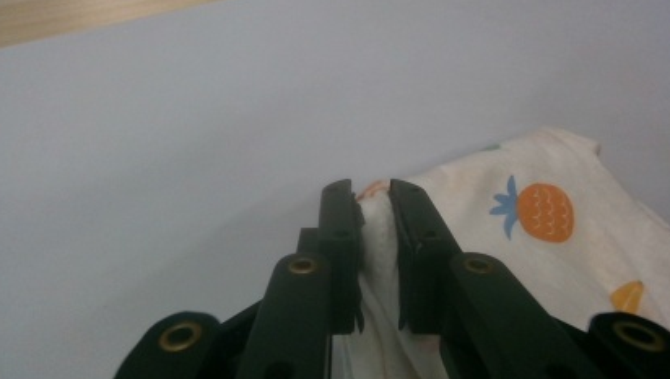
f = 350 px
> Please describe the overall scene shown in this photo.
A dark two-fingered gripper reaches in from the bottom of the view over a plain, pale surface. Between its fingers is part of a whitish cloth printed with fruit motifs, and the rest of the cloth extends to the right. A strip of light wood-coloured material is visible in the upper left corner.
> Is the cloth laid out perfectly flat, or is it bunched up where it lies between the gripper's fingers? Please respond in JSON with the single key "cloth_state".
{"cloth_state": "bunched up between the fingers"}
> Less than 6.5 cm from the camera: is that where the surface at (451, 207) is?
no
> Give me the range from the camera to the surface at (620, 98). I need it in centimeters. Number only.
21.6
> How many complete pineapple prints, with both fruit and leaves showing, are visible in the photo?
One pineapple print
